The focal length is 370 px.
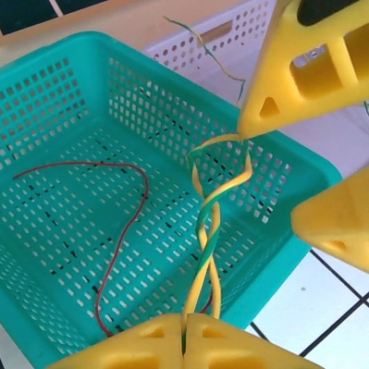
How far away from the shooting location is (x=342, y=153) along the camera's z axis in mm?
458

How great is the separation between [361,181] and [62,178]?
1.217 ft

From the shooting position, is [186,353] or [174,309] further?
[174,309]

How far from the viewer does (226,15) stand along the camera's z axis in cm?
51.5

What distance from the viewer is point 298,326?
0.328 m

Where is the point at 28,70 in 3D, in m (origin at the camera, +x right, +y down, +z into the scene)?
(-0.171, -0.125, 0.401)

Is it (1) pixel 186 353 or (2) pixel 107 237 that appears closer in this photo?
(1) pixel 186 353

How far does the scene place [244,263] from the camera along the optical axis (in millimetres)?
363

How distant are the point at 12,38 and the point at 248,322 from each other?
404mm

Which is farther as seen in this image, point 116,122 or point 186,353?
point 116,122

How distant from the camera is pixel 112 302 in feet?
1.105

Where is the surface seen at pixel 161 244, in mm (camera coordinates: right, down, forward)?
(-24, 62, 375)

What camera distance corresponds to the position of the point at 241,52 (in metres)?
0.576

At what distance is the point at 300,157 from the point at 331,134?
0.626ft

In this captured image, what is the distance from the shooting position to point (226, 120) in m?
0.352

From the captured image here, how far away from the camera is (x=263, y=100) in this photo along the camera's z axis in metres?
0.094

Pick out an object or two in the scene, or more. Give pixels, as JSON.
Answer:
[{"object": "single cable", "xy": [108, 165]}]

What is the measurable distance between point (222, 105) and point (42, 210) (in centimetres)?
22.5
